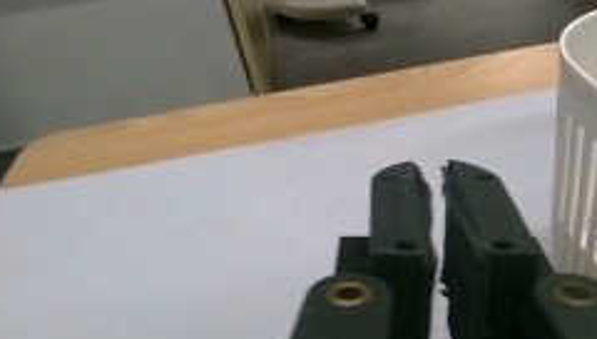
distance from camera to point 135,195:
32.9 cm.
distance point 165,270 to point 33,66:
128.3 cm.
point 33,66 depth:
139.1 cm.
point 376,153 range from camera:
31.3 cm.
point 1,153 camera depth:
153.9 cm.
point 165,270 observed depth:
27.5 cm.
